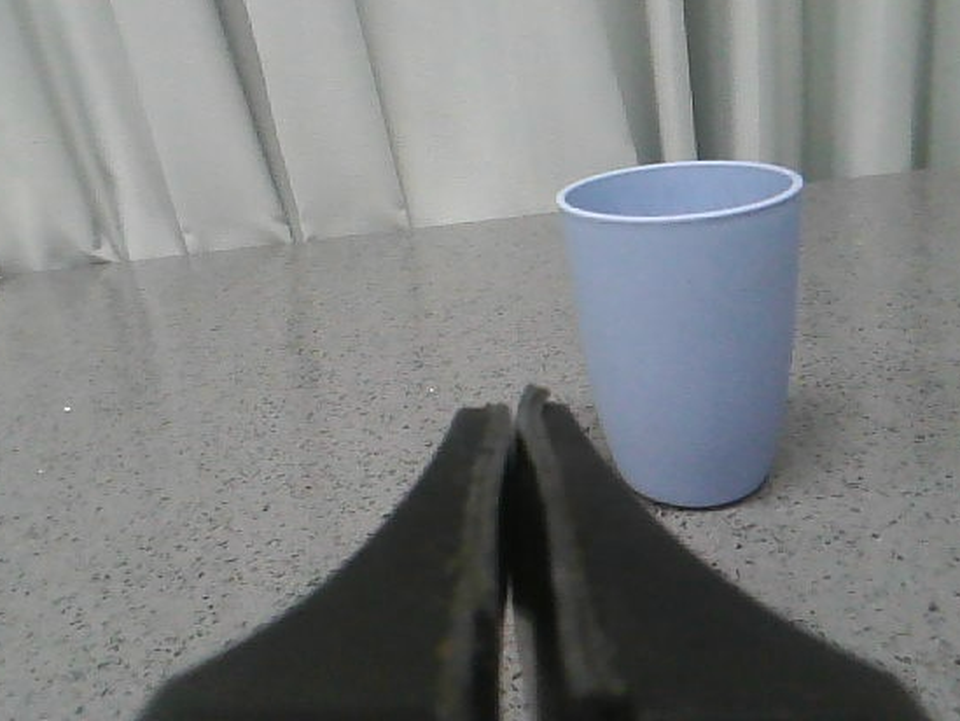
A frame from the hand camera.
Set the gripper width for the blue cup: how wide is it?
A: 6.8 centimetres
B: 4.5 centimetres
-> A
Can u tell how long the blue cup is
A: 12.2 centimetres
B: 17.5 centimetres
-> A
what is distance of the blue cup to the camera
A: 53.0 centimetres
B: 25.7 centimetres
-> B
